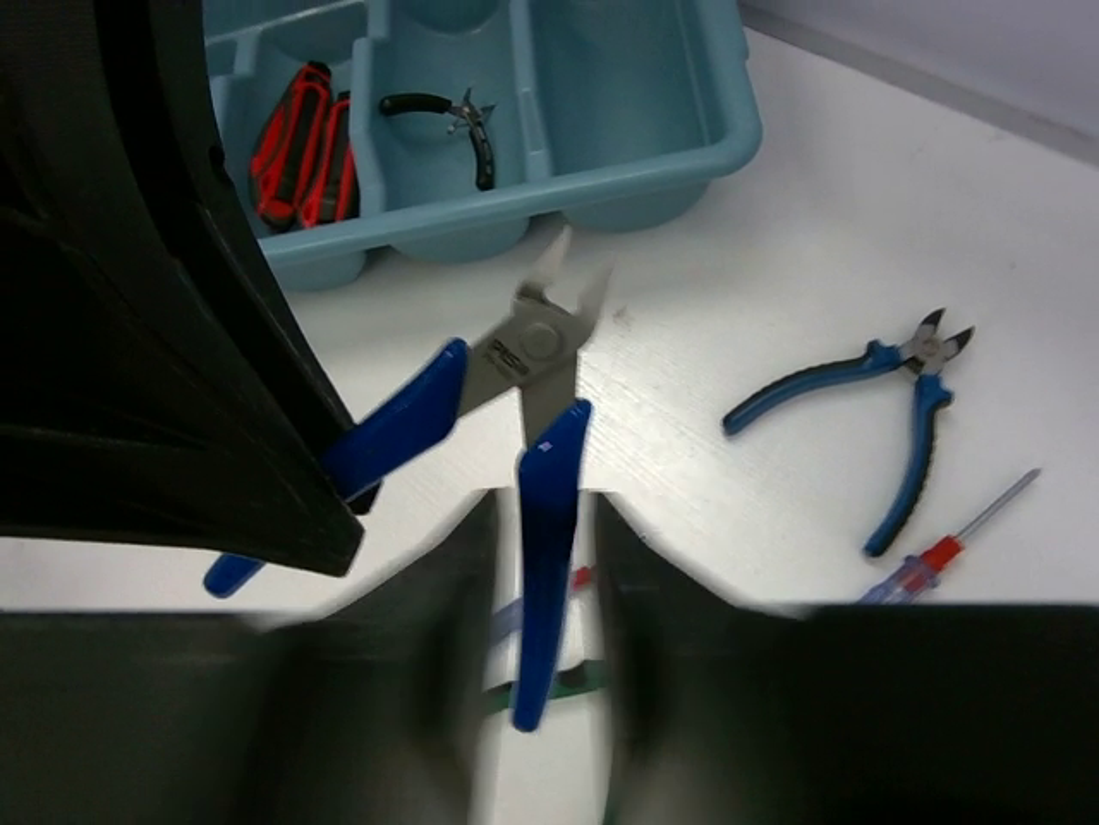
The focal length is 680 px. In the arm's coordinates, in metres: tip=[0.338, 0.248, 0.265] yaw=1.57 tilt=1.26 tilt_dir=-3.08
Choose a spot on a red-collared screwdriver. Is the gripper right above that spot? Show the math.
Red-collared screwdriver: at (917, 576)
Where the gripper would land: (543, 504)
Gap right in the picture ≈ 0.148 m
Gap up in the picture ≈ 0.017 m, after correcting for the viewing angle (in raw pixels, the point is below the landing spot)
Picture right, in the arm's axes = (cos(yaw), sin(yaw)) = (cos(1.57), sin(1.57)) = (0.001, 1.000)
Picture up, in the arm's axes = (-sin(yaw), cos(yaw)) = (-1.000, 0.001)
Move = gap right * picture right + gap up * picture up = 0.148 * (0.001, 1.000) + 0.017 * (-1.000, 0.001) = (-0.017, 0.148) m
Target = tip + move = (0.338, 0.248) + (-0.017, 0.148) = (0.321, 0.396) m
Length of the move = sqrt((-0.017)^2 + 0.148^2) = 0.149 m
Lined up (within 0.02 m)? 0.149 >= 0.02, so no
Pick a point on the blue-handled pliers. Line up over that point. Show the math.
Blue-handled pliers: at (924, 353)
Where the gripper would land: (543, 504)
Gap right in the picture ≈ 0.175 m
Gap up in the picture ≈ 0.142 m
Picture right, in the arm's axes = (cos(yaw), sin(yaw)) = (cos(1.57), sin(1.57)) = (0.001, 1.000)
Picture up, in the arm's axes = (-sin(yaw), cos(yaw)) = (-1.000, 0.001)
Move = gap right * picture right + gap up * picture up = 0.175 * (0.001, 1.000) + 0.142 * (-1.000, 0.001) = (-0.142, 0.175) m
Target = tip + move = (0.338, 0.248) + (-0.142, 0.175) = (0.196, 0.423) m
Length of the move = sqrt((-0.142)^2 + 0.175^2) = 0.225 m
Lined up before moving (within 0.02 m)? 0.225 >= 0.02, so no
